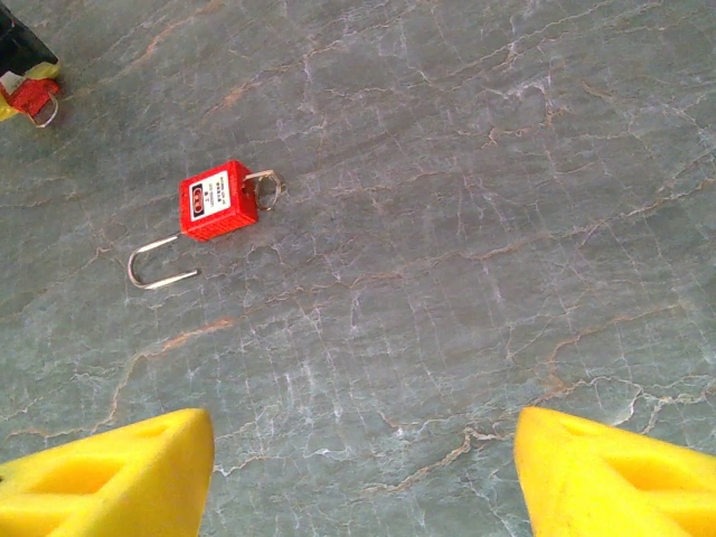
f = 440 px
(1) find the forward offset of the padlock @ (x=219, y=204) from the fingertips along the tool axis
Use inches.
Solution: 7.6 in.
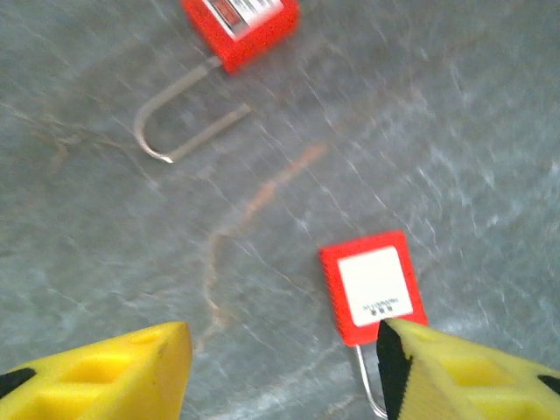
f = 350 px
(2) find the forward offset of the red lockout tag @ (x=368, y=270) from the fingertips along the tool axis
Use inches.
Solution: 2.3 in.
